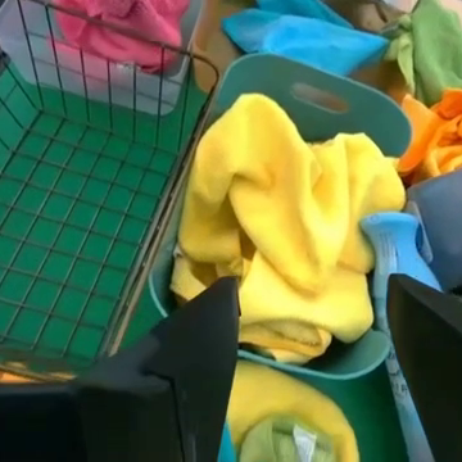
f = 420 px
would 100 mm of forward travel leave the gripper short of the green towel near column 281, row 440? yes
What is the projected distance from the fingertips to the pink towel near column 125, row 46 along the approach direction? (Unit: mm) Close to 353 mm.
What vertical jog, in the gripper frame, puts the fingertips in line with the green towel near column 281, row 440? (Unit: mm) The gripper should go 215 mm down.
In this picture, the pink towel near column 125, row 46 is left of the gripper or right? Left.
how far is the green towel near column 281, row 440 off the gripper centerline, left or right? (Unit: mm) About 3 mm left, I think.
